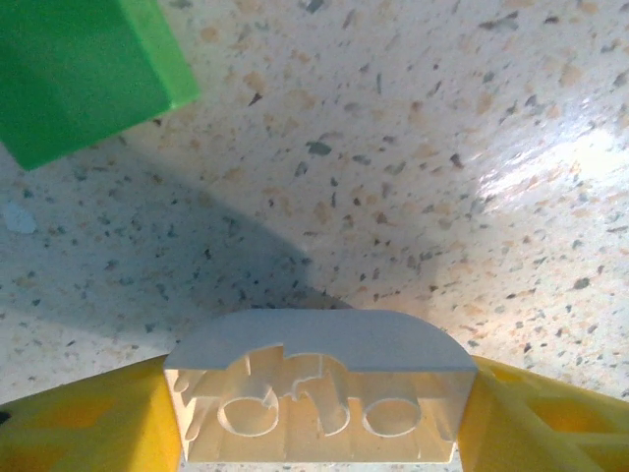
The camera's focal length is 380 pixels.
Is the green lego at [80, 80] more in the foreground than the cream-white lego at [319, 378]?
yes
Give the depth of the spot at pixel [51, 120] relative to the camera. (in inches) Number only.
2.5
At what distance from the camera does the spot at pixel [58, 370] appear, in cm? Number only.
11.2
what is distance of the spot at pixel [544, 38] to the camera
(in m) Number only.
0.070
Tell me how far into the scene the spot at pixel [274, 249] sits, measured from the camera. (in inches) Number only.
3.6
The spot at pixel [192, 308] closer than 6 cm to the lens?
no
